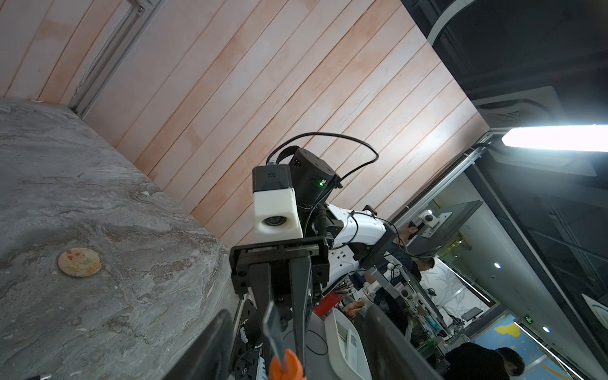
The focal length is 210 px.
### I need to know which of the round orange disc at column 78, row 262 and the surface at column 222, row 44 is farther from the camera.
The surface at column 222, row 44.

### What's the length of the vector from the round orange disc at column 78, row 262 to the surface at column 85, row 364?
Approximately 0.158 m.

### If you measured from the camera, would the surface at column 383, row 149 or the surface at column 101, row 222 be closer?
The surface at column 101, row 222.

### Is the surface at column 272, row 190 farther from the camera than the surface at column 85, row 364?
No.

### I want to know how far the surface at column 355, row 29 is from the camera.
Approximately 0.679 m.

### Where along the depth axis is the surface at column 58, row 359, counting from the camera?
Approximately 0.279 m.

